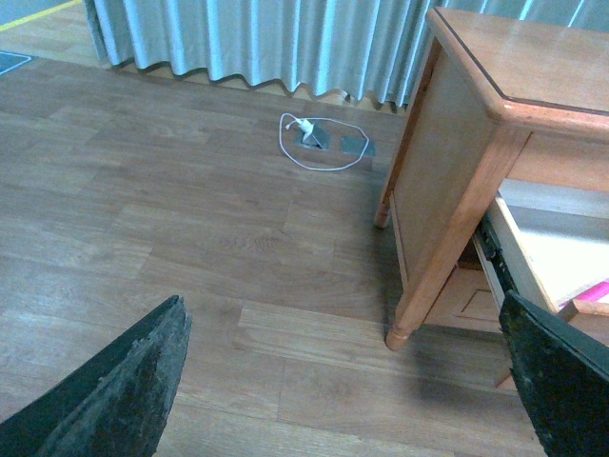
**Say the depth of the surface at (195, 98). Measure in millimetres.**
1511 mm, roughly.

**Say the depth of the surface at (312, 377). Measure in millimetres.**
701 mm, roughly.

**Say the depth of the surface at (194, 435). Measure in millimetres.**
606 mm, roughly.

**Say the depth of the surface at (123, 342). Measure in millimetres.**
78 mm, roughly.

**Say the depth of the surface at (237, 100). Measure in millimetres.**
1541 mm, roughly.

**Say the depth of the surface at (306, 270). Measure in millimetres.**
903 mm, roughly.

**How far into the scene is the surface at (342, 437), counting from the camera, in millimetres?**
The depth is 628 mm.

